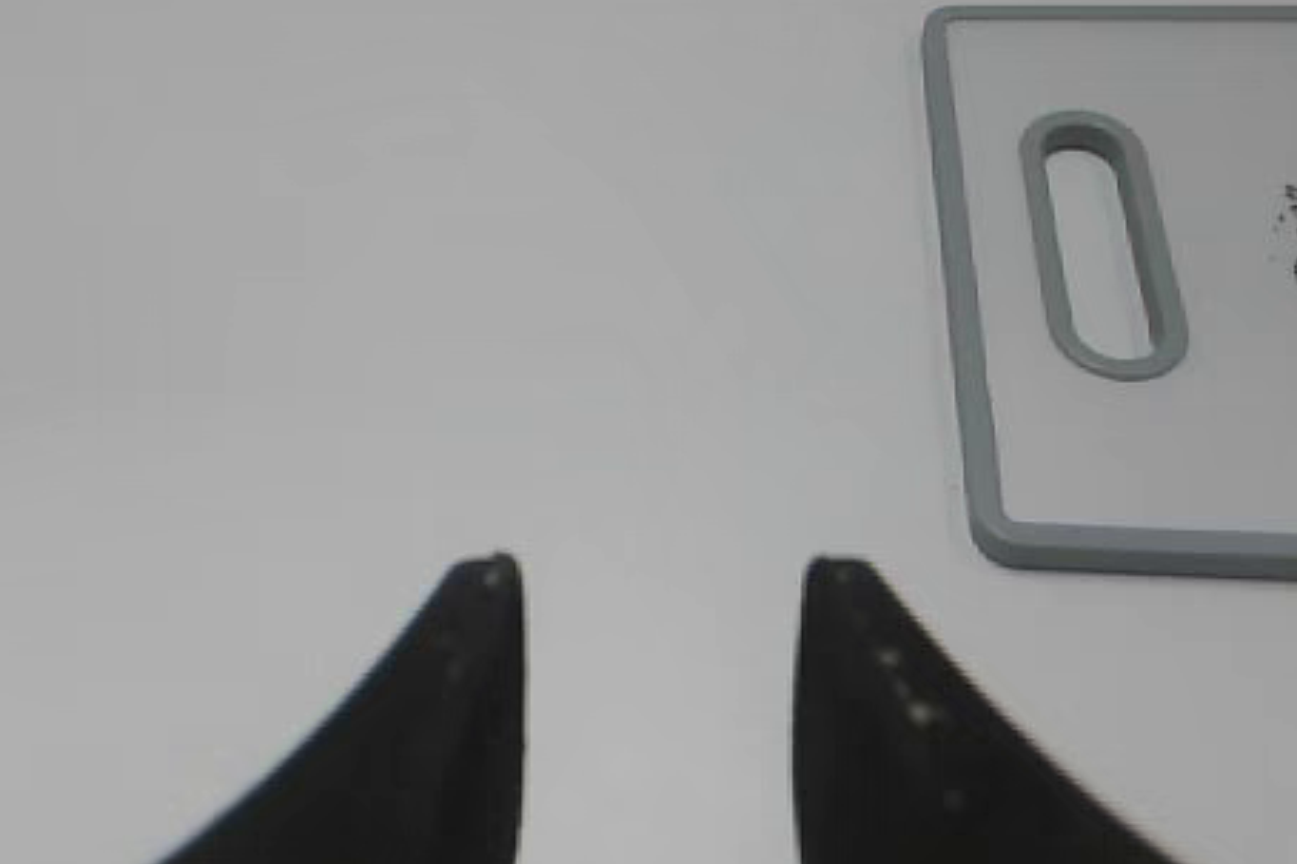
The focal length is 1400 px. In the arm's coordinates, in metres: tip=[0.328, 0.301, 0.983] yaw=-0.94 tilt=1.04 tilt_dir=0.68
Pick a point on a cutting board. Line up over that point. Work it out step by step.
Cutting board: pixel (1252, 537)
Spot straight below the gripper: below the picture
Gap right in the picture ≈ 0.140 m
Gap up in the picture ≈ 0.131 m
Picture right, in the arm's axes = (cos(yaw), sin(yaw)) = (cos(-0.94), sin(-0.94)) = (0.590, -0.808)
Picture up, in the arm's axes = (-sin(yaw), cos(yaw)) = (0.808, 0.590)
Move = gap right × picture right + gap up × picture up = 0.140 × (0.590, -0.808) + 0.131 × (0.808, 0.590) = (0.188, -0.036) m
New position = tip + move = (0.328, 0.301) + (0.188, -0.036) = (0.516, 0.265) m
Length of the move = √(0.188² + (-0.036)²) = 0.191 m
Lined up to begin with (within 0.02 m)? 0.191 ≥ 0.02, so no
